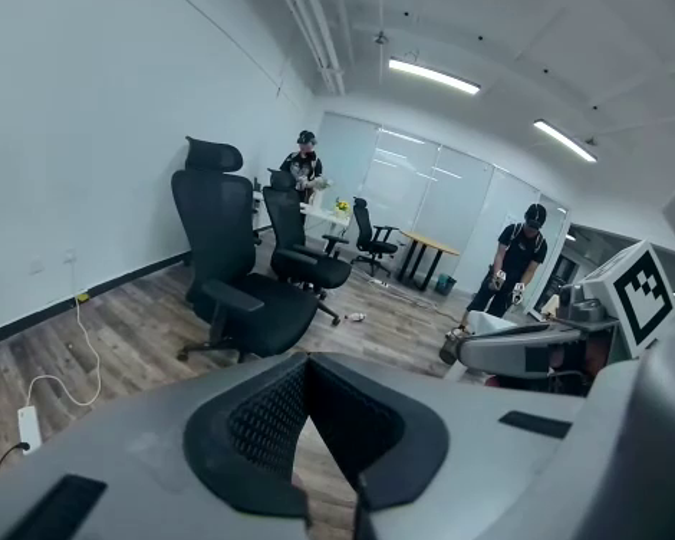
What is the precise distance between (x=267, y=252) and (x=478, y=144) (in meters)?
3.827

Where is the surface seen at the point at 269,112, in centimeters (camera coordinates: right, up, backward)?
(-76.0, 186.3, -209.6)

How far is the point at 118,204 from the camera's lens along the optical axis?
927mm

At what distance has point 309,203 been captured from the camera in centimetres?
215.9

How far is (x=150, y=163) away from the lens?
1.028m

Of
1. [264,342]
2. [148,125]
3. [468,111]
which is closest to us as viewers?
[264,342]

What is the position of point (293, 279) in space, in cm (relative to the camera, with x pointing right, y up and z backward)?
(-29.1, -6.5, -143.6)

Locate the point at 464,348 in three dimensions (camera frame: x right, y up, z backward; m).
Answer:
(0.112, -0.069, -0.178)

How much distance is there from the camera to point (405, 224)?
3.645m

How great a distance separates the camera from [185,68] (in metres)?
0.890

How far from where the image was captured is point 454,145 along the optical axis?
313.3 centimetres

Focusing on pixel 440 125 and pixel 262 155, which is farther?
pixel 440 125

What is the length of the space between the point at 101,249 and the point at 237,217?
1.008 meters

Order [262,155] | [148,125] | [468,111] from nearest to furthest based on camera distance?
1. [148,125]
2. [262,155]
3. [468,111]

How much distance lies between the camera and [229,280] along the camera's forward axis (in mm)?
1006

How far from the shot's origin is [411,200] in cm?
350.6

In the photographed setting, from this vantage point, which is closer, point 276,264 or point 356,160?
point 276,264

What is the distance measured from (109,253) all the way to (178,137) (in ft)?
3.218

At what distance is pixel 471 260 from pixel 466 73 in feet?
9.948

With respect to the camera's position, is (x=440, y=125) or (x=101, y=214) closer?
(x=101, y=214)

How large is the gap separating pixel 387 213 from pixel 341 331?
2496mm

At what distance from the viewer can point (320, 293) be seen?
2.067 m

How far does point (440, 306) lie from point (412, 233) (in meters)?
1.178
